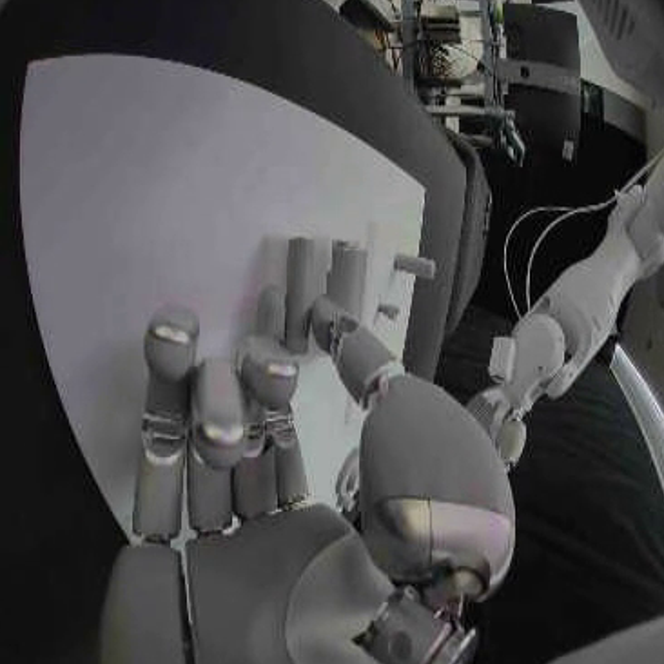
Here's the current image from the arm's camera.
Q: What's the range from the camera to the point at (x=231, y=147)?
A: approximately 0.096 meters
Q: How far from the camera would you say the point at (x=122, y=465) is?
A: approximately 0.081 meters
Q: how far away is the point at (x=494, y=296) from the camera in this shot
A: approximately 2.860 meters
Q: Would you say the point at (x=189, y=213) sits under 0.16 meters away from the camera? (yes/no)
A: yes
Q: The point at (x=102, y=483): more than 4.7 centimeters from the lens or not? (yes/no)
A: yes
